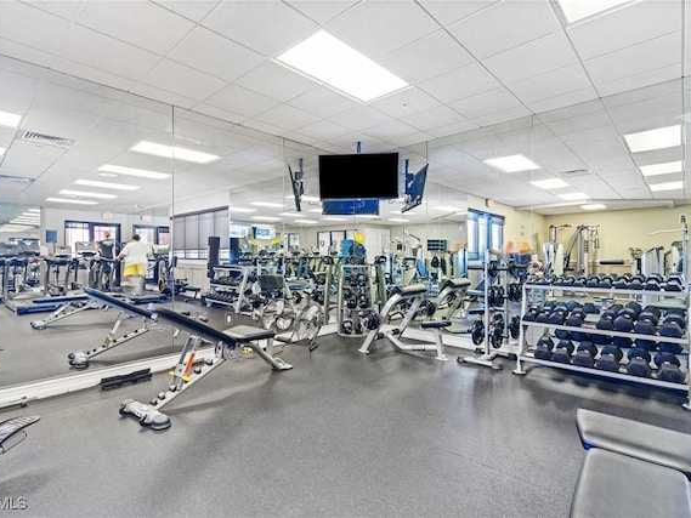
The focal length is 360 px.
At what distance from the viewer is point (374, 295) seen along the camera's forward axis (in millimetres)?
6241

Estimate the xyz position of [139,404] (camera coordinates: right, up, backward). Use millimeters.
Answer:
(-1630, -1147, -2742)

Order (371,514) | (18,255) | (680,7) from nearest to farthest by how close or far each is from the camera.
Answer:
1. (371,514)
2. (680,7)
3. (18,255)

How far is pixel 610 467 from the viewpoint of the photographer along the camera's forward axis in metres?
1.16

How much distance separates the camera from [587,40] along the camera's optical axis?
2931 millimetres

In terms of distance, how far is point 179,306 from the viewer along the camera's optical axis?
496 cm

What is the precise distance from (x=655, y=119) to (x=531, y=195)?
1.53 metres

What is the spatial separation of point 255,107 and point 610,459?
4.27 meters

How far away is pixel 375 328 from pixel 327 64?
3.20 metres

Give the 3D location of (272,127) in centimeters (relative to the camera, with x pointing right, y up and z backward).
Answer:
(-100, 178, -480)

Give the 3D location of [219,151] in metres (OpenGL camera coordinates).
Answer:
(-1.94, 1.65, -5.37)

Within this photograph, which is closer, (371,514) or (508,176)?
(371,514)

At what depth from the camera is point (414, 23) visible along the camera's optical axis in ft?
8.87

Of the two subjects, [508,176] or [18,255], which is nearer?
[18,255]

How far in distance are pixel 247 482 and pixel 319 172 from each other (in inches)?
166

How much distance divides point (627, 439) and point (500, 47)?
3.00m

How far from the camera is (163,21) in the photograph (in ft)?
8.53

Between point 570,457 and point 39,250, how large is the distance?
649 centimetres

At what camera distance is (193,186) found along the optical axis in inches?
235

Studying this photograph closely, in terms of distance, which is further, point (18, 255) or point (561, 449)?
point (18, 255)

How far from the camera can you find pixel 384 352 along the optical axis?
472 centimetres

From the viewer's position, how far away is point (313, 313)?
4908mm

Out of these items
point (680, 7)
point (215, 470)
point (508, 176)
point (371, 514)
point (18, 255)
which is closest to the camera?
point (371, 514)
